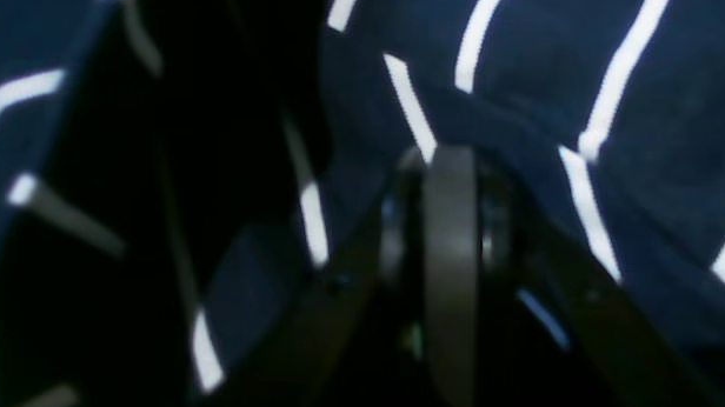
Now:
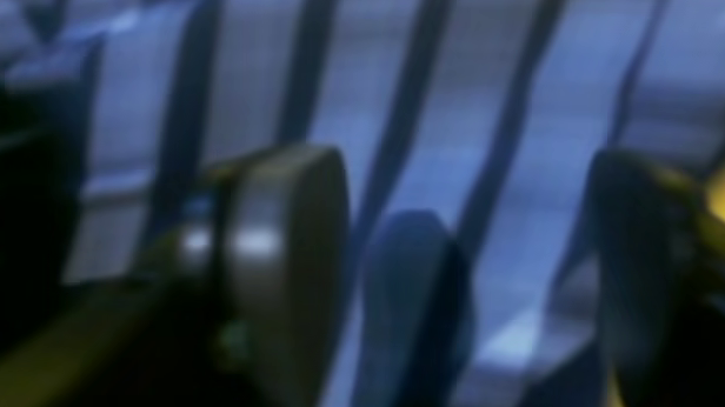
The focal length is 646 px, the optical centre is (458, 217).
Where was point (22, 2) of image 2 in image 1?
out of view
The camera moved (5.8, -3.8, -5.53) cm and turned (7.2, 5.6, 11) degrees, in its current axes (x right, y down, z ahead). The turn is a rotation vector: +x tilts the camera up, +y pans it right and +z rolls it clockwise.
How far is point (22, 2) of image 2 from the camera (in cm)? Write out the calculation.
In image 1: out of view, so can't triangulate
Estimated depth ≈ 17.5 cm
